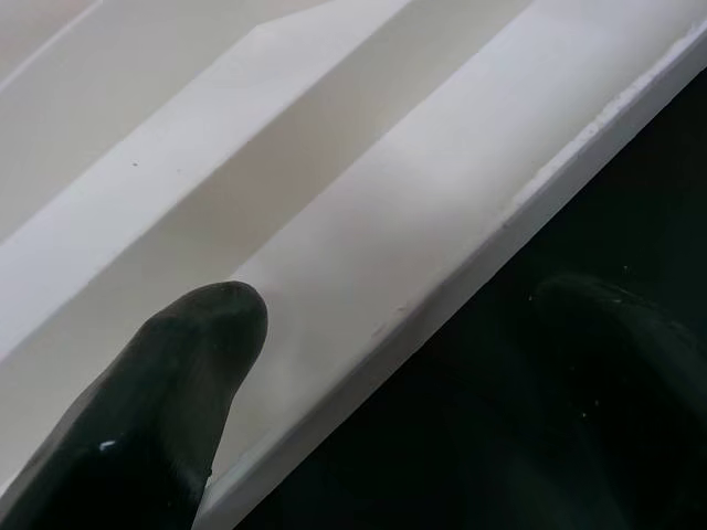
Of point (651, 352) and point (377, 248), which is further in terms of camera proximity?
point (377, 248)

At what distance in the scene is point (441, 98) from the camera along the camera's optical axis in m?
0.150

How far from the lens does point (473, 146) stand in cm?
14.1

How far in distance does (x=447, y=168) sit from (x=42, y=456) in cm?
12.0

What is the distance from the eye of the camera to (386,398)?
104mm

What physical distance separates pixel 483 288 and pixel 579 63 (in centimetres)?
8.0

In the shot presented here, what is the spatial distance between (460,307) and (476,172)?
45 mm

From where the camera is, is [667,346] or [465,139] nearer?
[667,346]

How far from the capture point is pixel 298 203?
0.474ft

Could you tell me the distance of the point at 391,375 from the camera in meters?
0.107

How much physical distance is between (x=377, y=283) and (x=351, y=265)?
1.2cm

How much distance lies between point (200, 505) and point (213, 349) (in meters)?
0.026

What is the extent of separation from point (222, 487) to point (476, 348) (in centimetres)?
6.1

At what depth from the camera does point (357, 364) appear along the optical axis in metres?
0.087

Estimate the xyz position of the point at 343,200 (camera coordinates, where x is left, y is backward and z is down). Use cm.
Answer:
(0.4, -14.3, -1.9)

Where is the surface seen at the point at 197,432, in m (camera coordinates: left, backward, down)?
(0.024, -0.067, 0.026)

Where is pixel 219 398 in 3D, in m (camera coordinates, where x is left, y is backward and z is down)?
(0.023, -0.075, 0.023)

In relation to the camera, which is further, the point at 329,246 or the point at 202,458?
the point at 329,246

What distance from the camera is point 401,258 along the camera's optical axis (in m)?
0.126

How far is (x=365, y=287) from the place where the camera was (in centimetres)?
12.4

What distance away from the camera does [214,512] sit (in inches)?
2.91
